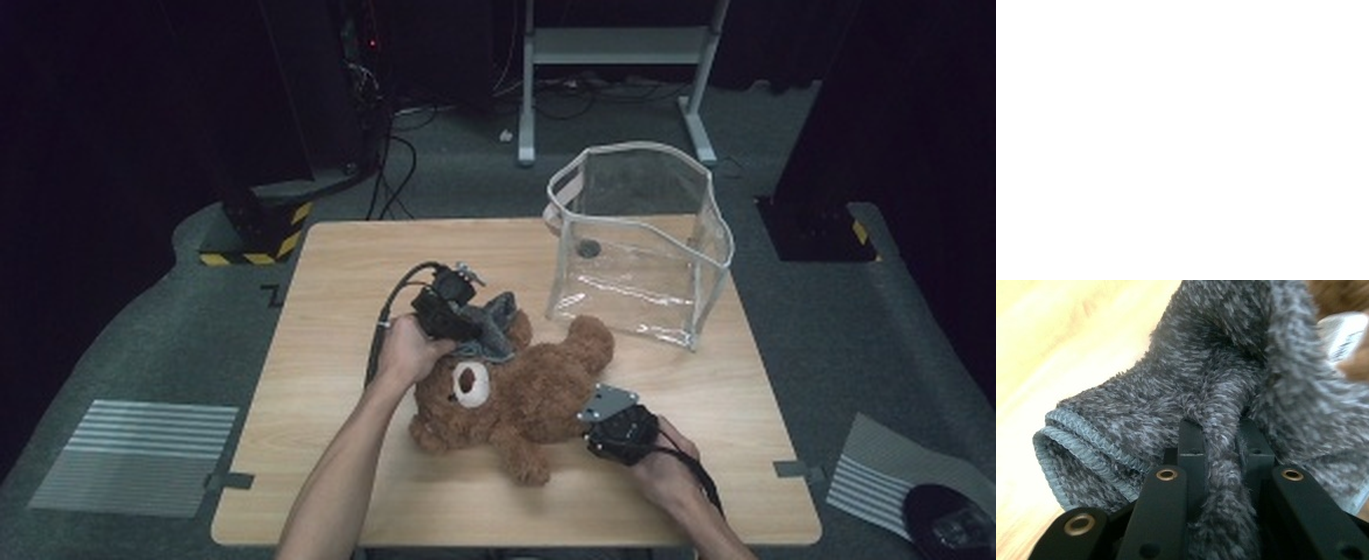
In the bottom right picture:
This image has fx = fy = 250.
What is the distance between the camera and point column 1193, row 426 in metres? No need to be exact.
0.10 m.
What is the distance between the camera and point column 1016, row 398 in metres? No need to be exact.
0.20 m.
What is the distance between the camera and point column 1298, row 305 in metres? No need to be exact.
0.08 m.
What is the distance between the camera and the white sewn-in label at column 1343, row 335 in metres? No need to be exact.
0.19 m.
What is the distance between the camera and the fabric at column 1223, row 455 in metres? No need to be exact.
0.09 m.
What is the distance between the camera and point column 1295, row 330 in metres? No need to be exact.
0.08 m.
How far is point column 1242, row 508 from me, looking through this camera in metres? No need to be exact.
0.08 m.
